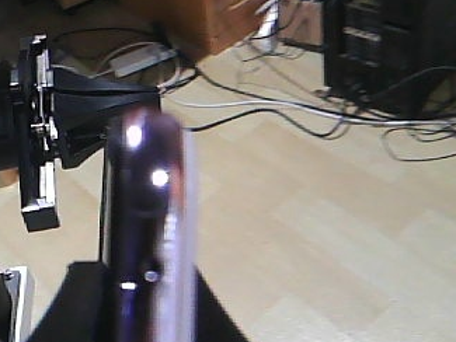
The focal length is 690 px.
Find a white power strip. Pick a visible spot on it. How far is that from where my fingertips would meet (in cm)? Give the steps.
Where the fingertips would meet: at (133, 312), depth ≈ 12.0 cm
White power strip: at (145, 56), depth ≈ 216.1 cm
Ahead = object depth - fingertip depth = 216.1 - 12.0 = 204.1 cm
Right of the fingertips ≈ 3.7 cm
Down from the fingertips ≈ -28.9 cm
Total distance = sqrt(ahead^2 + right^2 + down^2) = sqrt(204.1^2 + 3.7^2 + (-28.9)^2) = 206.2 cm
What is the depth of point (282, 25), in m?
2.086
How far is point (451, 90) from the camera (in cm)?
180.2
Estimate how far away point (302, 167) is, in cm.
169.7
